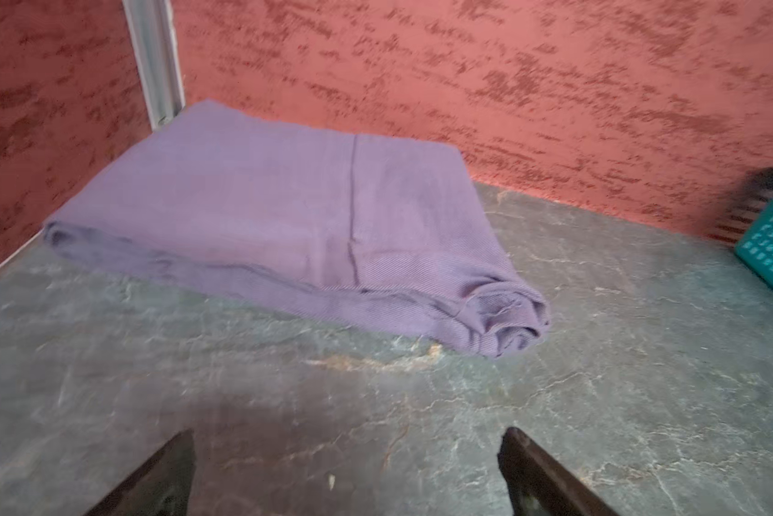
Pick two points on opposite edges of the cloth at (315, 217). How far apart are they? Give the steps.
Real size: about 33.2 cm
Opposite edges: (103, 170), (509, 260)
Apparent size = sqrt((509 - 103)^2 + (260 - 170)^2) = 416 px
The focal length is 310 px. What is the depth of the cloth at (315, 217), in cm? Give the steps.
Distance from the camera = focal length * real size / apparent size = 310 * 33.2 / 416 = 24.7 cm
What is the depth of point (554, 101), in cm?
38.5
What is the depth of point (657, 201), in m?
0.461
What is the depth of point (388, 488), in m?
0.166
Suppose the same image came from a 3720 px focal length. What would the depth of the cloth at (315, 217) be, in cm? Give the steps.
Distance from the camera = focal length * real size / apparent size = 3720 * 33.2 / 416 = 296.9 cm
